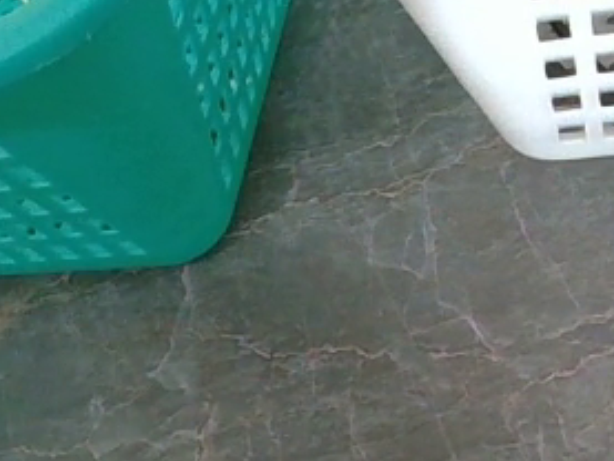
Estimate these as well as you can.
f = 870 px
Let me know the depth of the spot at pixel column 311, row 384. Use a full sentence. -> Measured from the camera, the spot at pixel column 311, row 384 is 0.211m away.
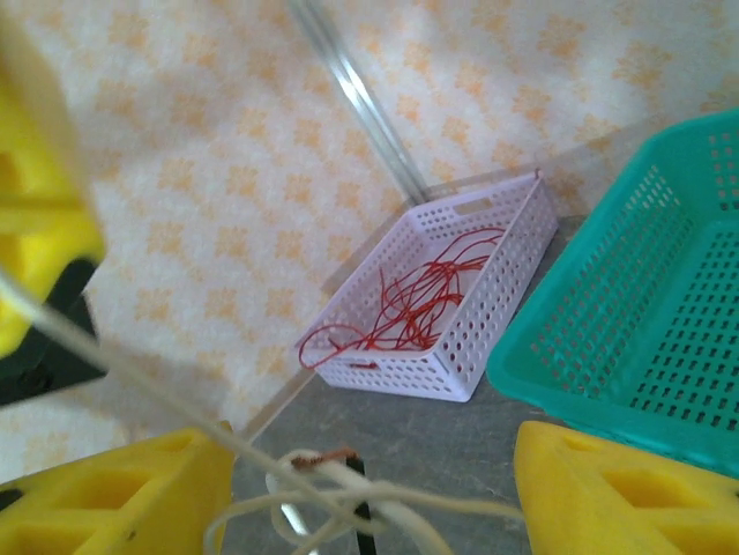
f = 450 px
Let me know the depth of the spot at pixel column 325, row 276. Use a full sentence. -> Measured from the camera, the spot at pixel column 325, row 276 is 0.778m away.
